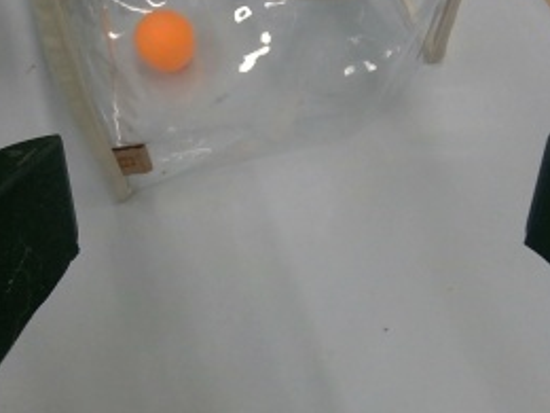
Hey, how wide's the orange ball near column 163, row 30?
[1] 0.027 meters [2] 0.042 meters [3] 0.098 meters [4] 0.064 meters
[2] 0.042 meters
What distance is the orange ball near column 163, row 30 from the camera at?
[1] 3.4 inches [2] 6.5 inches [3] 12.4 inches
[3] 12.4 inches
